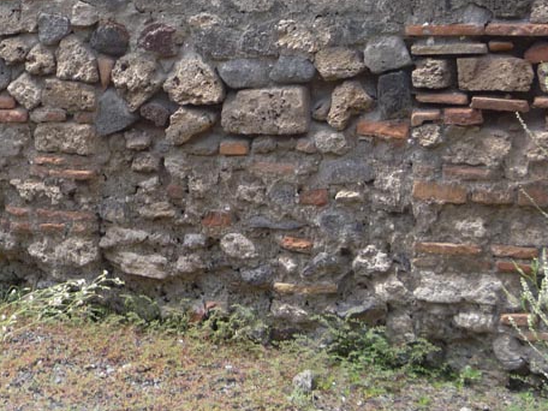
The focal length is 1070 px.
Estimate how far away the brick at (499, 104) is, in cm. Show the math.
Edges: (470, 103), (529, 106)
Real span: about 22.7 cm
Apparent span = sqrt((529 - 470)^2 + (106 - 103)^2) = 59 px
Distance = focal length * real span / apparent span = 1070 * 22.7 / 59 = 411.7 cm
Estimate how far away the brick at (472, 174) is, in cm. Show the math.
Edges: (443, 171), (495, 174)
Real span: about 20.3 cm
Apparent span = sqrt((495 - 443)^2 + (174 - 171)^2) = 52 px
Distance = focal length * real span / apparent span = 1070 * 20.3 / 52 = 417.7 cm
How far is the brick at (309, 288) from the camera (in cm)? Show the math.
Edges: (274, 288), (338, 288)
Real span: about 26.4 cm
Apparent span = 338 - 274 = 64 px
Distance = focal length * real span / apparent span = 1070 * 26.4 / 64 = 441.4 cm
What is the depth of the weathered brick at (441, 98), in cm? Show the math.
Edges: (415, 98), (468, 98)
Real span: about 20.8 cm
Apparent span = 468 - 415 = 53 px
Distance = focal length * real span / apparent span = 1070 * 20.8 / 53 = 419.9 cm
